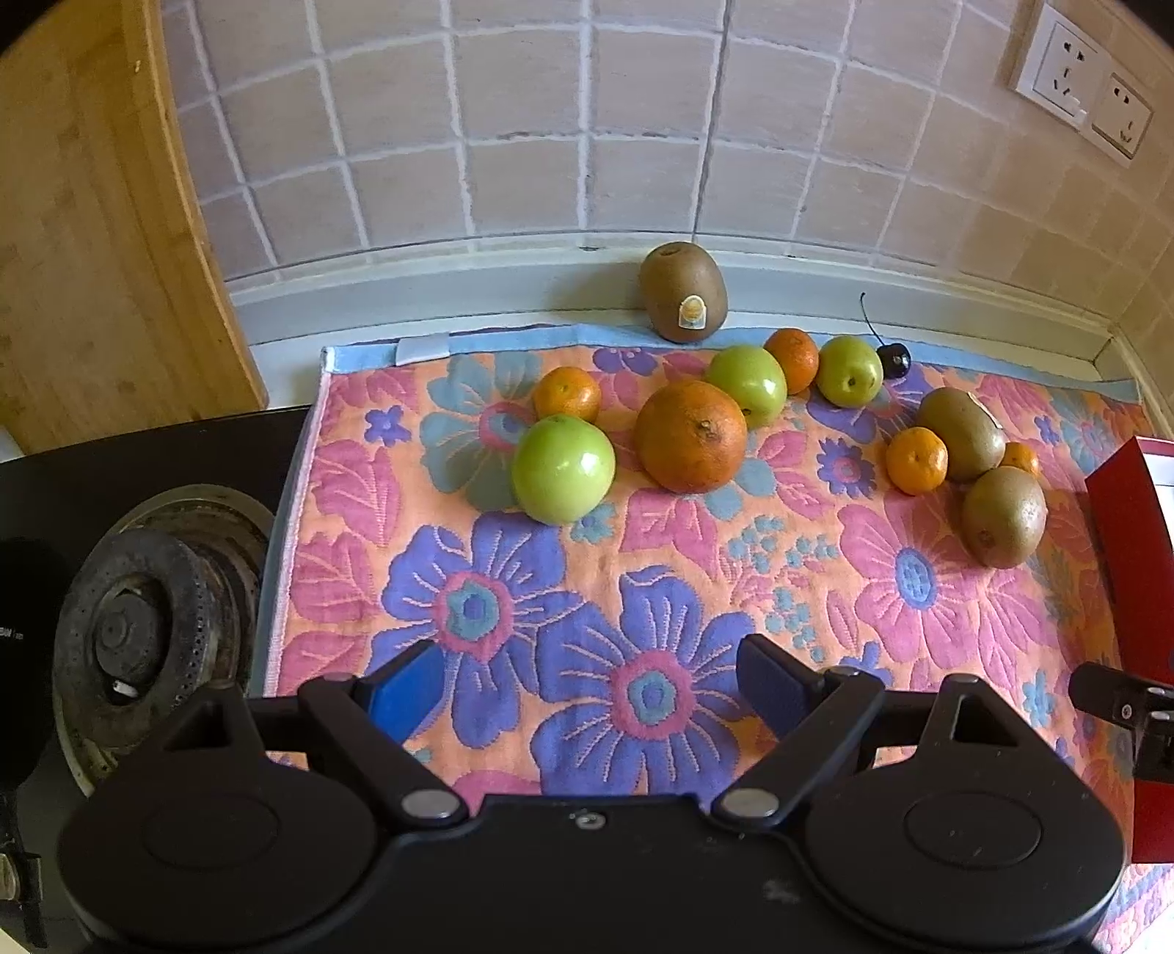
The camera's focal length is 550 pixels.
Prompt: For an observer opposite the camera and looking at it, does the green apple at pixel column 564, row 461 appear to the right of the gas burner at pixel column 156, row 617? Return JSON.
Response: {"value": "no"}

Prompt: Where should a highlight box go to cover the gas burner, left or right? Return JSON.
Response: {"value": "left"}

